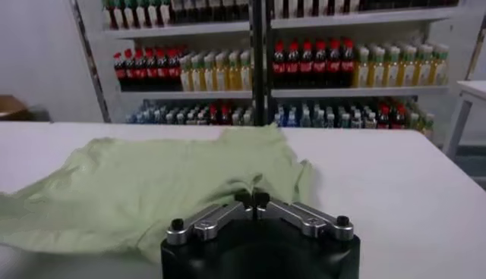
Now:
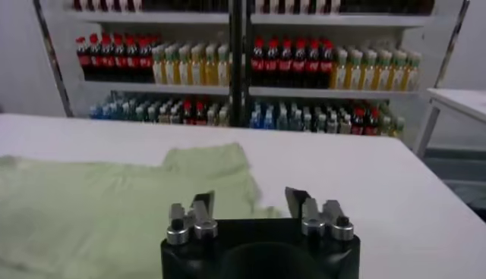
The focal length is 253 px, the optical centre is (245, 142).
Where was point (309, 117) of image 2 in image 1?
[332, 116]
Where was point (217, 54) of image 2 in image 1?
[240, 61]
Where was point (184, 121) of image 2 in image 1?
[210, 124]
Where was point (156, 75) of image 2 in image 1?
[183, 83]
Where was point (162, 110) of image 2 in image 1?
[189, 115]
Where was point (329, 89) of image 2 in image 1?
[352, 87]
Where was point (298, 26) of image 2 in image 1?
[318, 27]
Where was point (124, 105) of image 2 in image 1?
[156, 112]
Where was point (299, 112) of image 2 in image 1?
[322, 112]
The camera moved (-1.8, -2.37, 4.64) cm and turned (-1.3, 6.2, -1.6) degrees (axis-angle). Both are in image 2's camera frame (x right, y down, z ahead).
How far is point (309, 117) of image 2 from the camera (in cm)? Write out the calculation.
In image 1: (332, 116)
Lens distortion: small
Corrected for the turn = (332, 116) rotated by (1.3, -6.2, 1.6) degrees = (303, 113)
Disparity in x = 303 - 309 = -6 px, too small to triangulate
Depth by eye ≈ 140.3 cm
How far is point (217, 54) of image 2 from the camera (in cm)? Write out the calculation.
In image 1: (240, 61)
Lens distortion: small
Corrected for the turn = (240, 61) rotated by (1.3, -6.2, 1.6) degrees = (215, 53)
Disparity in x = 215 - 217 = -2 px, too small to triangulate
Depth by eye ≈ 136.8 cm
